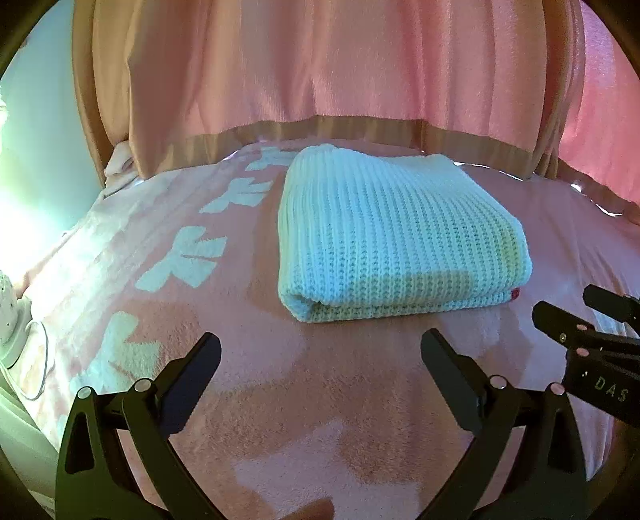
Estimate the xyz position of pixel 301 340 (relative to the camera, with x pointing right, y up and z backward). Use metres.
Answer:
(-0.013, -0.060, -0.191)

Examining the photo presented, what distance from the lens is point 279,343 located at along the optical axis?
0.190m

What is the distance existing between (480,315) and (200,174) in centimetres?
51.6

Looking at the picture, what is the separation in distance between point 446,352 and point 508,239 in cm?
14.7

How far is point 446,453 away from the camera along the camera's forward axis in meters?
0.116

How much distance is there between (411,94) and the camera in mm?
392

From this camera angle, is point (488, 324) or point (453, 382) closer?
point (453, 382)

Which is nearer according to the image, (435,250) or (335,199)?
(435,250)

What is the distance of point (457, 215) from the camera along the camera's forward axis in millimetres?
185

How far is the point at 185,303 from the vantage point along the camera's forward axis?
8.62 inches

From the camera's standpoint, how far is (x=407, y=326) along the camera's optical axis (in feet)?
0.635

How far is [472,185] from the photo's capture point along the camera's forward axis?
222 millimetres

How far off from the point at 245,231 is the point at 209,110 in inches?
12.11

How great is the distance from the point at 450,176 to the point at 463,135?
0.274 metres

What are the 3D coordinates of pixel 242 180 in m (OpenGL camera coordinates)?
(-0.130, 0.147, -0.404)

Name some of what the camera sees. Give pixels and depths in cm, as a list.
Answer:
- pink blanket [280,400]: 15.6 cm

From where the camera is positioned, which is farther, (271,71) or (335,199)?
(271,71)

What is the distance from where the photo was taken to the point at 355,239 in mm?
180
